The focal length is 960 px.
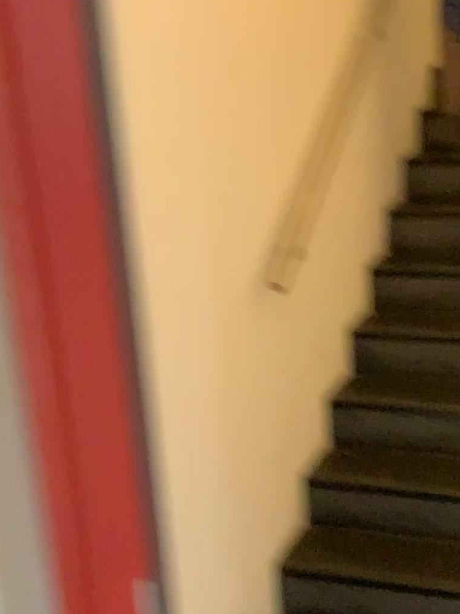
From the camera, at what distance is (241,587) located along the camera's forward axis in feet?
8.12

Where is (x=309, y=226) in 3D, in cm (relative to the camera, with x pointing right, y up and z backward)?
(24, 24, -288)

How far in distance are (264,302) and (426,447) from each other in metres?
0.83

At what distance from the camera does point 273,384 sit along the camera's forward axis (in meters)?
2.68

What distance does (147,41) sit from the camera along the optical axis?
1925 mm

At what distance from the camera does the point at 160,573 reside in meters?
0.98

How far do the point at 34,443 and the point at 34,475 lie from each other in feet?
0.09

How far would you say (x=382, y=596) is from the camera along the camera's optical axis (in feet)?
8.66

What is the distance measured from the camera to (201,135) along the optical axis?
7.16 feet

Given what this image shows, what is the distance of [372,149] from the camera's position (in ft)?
11.4

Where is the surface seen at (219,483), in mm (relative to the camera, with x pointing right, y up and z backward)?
(-27, -432, -2321)

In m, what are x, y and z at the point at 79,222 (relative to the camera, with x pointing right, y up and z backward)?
(-0.13, 0.07, -0.87)

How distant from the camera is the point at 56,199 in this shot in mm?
861

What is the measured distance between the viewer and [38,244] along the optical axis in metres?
0.87
